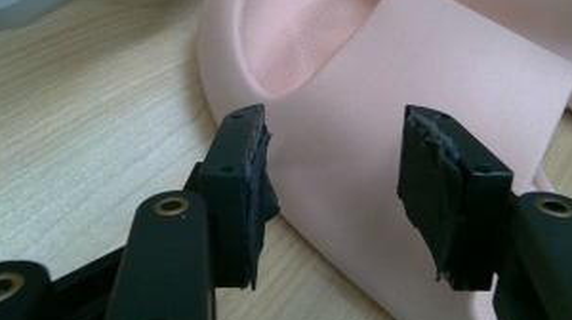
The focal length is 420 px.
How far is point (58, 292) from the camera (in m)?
0.063
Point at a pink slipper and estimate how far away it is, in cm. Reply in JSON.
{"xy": [325, 16], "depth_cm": 18.7}
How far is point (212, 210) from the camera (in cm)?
7.6
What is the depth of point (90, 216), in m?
0.144
